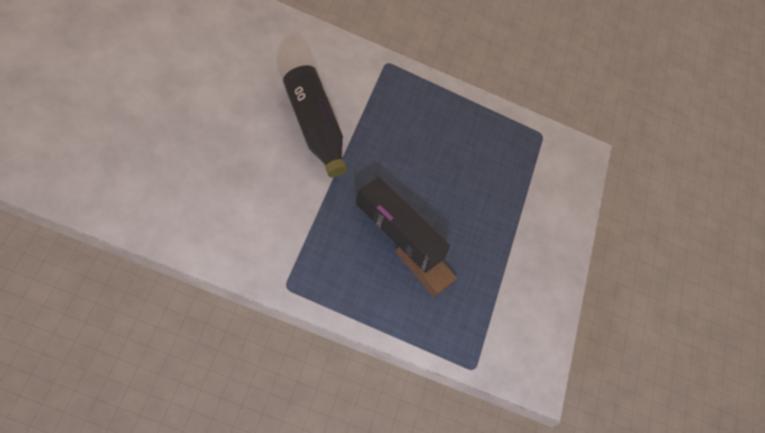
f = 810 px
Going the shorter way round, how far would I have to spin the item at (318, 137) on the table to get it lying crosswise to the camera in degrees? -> 68 degrees
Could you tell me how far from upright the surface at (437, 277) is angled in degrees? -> 90 degrees
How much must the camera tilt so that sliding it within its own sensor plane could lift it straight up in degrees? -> 59 degrees
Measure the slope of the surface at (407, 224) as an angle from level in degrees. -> 10 degrees
